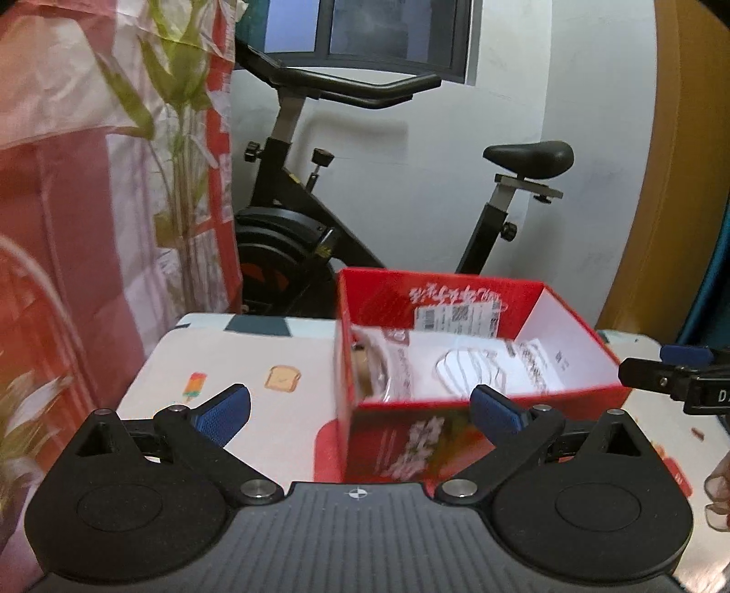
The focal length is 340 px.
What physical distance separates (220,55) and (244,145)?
0.53 meters

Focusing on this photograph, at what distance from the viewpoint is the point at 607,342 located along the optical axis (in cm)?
57.9

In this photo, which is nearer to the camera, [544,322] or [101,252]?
[101,252]

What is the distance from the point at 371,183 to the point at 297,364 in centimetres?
79.5

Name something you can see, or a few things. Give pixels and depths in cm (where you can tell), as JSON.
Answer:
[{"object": "clear plastic bag", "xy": [461, 365]}, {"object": "red open box", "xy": [380, 441], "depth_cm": 25.9}, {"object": "black exercise bike", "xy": [319, 219], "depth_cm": 86.1}]

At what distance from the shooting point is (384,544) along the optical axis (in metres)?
0.05

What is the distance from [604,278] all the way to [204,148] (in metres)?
0.93

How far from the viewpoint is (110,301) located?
1.090 ft

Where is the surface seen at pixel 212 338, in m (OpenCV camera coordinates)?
(-0.223, 0.047, 0.485)

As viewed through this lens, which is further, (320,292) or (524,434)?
(320,292)

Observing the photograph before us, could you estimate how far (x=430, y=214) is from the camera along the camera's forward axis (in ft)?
3.69

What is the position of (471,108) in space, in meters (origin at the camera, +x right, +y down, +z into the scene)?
(0.369, -0.655, 0.942)

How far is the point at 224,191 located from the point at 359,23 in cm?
86.3

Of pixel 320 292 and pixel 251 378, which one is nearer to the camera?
pixel 251 378

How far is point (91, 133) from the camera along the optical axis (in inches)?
9.34

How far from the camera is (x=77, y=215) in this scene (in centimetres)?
24.8

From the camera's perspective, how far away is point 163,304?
1.526 feet

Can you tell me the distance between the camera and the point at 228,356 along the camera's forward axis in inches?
18.02
